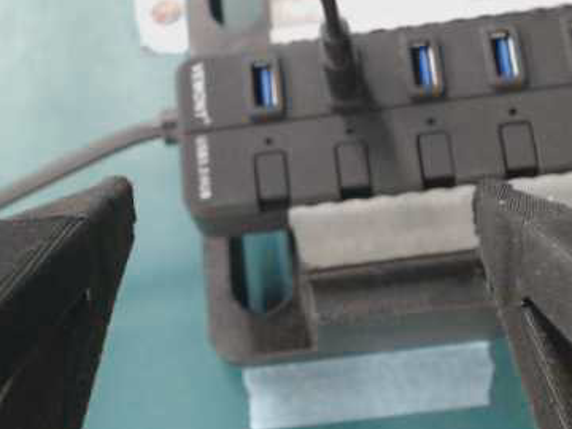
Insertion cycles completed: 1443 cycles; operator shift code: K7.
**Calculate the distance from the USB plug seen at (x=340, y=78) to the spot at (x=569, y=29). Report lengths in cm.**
6.2 centimeters

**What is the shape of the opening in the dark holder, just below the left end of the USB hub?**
An elongated oval

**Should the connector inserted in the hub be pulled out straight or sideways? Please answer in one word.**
Straight

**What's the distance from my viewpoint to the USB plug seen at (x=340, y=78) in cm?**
25.5 centimeters

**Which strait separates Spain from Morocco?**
The Strait of Gibraltar separates Spain from Morocco.

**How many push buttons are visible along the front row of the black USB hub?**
Four push buttons are visible on the hub.

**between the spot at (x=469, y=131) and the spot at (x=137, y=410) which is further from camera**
the spot at (x=137, y=410)

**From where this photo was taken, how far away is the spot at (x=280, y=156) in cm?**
26.3 centimeters

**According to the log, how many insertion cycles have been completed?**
1443 cycles

